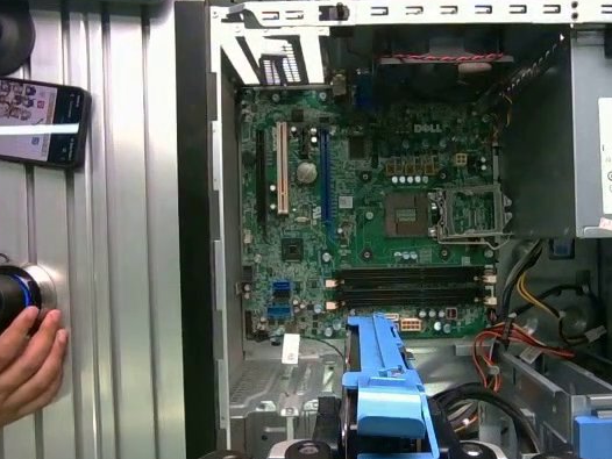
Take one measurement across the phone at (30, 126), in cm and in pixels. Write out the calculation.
Real span ≈ 7.9 cm
Edges: (26, 162), (37, 81)
Span in the image = sqrt((37 - 26)^2 + (162 - 81)^2) = 82 px
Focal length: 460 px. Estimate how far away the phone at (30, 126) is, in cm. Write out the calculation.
Depth = focal length * real span / span in the image = 460 * 7.9 / 82 = 44.3 cm
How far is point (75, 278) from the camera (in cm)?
45.7
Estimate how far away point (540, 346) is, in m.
0.405
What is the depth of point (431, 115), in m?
0.446
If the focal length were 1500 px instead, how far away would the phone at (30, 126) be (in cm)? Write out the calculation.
Depth = focal length * real span / span in the image = 1500 * 7.9 / 82 = 144.5 cm
